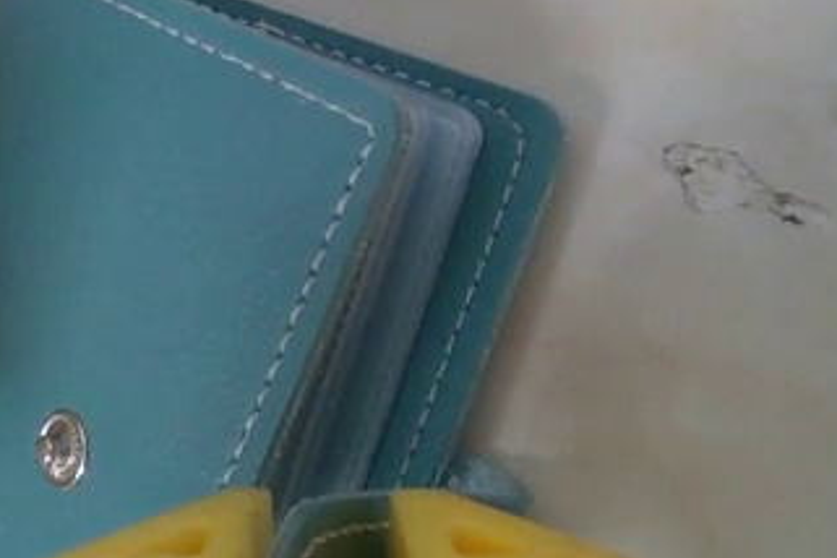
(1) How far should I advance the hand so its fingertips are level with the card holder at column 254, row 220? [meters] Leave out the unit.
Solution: 0.022
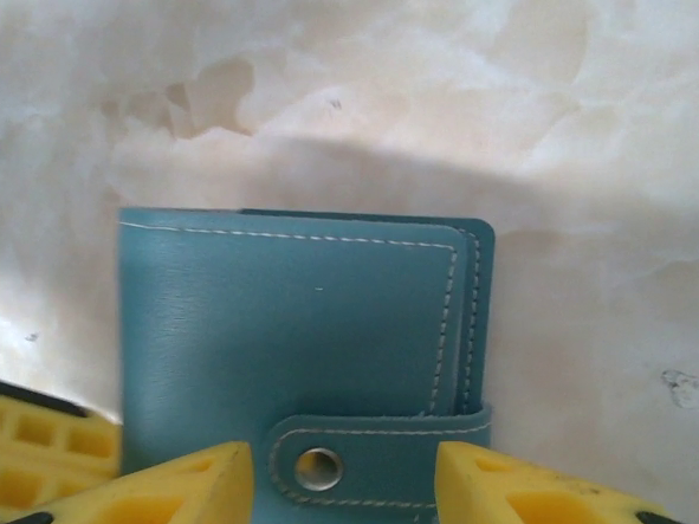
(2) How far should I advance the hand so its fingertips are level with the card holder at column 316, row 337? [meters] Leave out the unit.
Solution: 0.014
